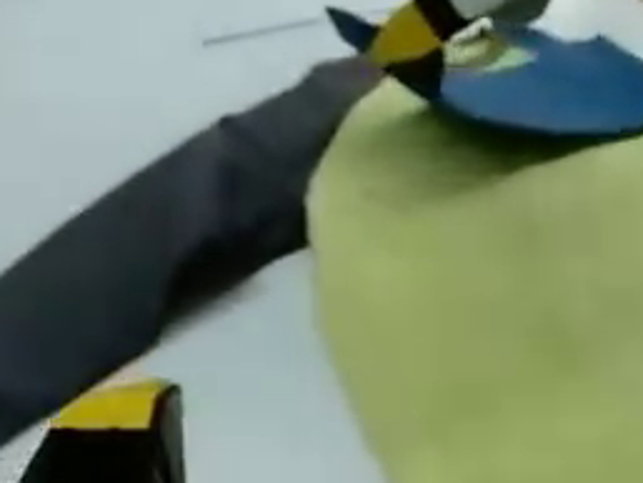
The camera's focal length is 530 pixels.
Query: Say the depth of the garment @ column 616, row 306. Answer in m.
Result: 0.224m
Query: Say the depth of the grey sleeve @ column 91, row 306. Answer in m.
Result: 0.268m
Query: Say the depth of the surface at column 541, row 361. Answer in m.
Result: 0.209m
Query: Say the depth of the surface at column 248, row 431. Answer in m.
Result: 0.209m
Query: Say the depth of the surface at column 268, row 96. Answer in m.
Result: 0.403m
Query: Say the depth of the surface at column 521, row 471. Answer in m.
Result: 0.176m
